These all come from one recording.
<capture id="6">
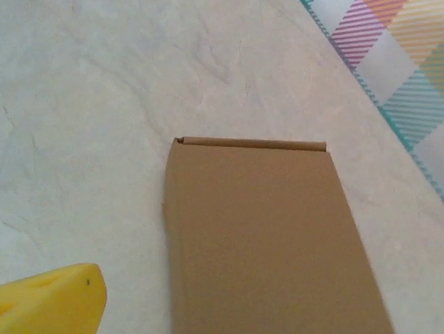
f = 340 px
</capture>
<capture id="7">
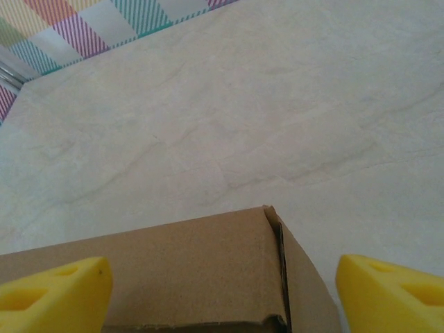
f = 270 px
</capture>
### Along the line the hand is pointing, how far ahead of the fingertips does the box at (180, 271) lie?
0.8 centimeters.

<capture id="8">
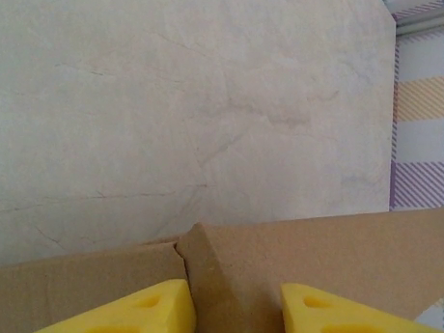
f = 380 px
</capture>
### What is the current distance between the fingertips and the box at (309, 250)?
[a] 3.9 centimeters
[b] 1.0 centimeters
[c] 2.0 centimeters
a

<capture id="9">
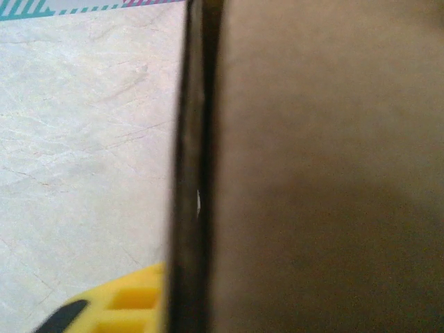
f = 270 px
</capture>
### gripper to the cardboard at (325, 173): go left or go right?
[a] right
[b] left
a

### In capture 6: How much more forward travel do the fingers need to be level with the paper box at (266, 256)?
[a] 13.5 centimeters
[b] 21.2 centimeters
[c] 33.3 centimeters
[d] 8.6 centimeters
a

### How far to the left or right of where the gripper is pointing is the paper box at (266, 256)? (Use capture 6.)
Left 0.5 centimeters.

